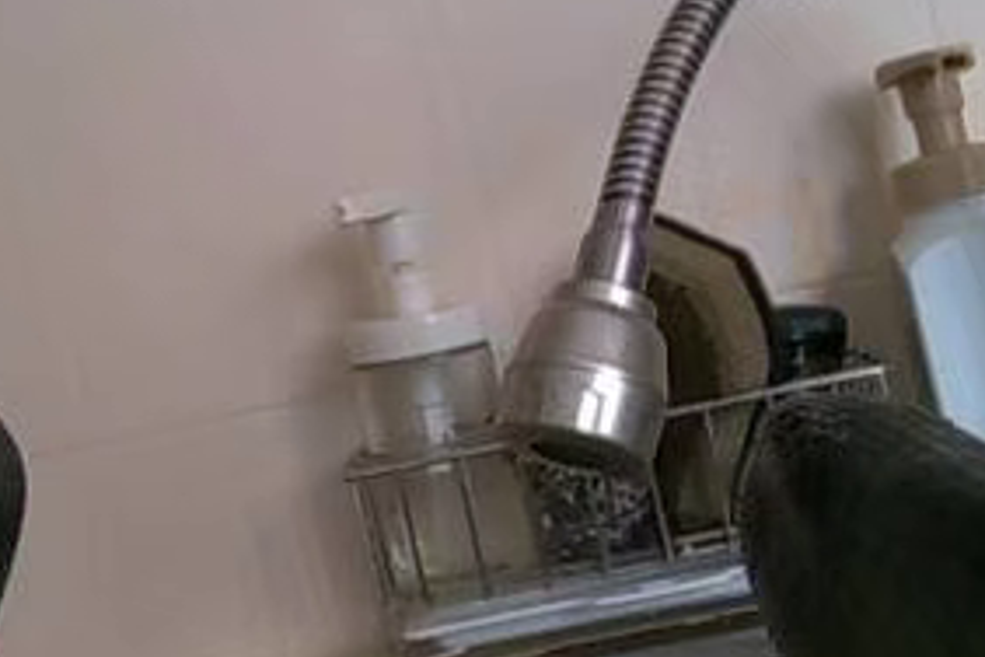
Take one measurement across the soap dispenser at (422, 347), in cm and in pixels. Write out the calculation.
Actual size ≈ 15.3 cm
Opposite edges: (397, 195), (464, 591)
Size in pixels = √((464 − 397)² + (591 − 195)²) = 402 px
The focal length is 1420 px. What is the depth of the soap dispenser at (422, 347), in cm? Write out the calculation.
Depth = focal length × actual size ÷ size in pixels = 1420 × 15.3 ÷ 402 = 54.0 cm
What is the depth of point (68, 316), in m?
0.61
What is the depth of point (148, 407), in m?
0.61
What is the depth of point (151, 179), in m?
0.60
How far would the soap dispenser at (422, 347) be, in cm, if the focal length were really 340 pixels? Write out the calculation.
Depth = focal length × actual size ÷ size in pixels = 340 × 15.3 ÷ 402 = 12.9 cm
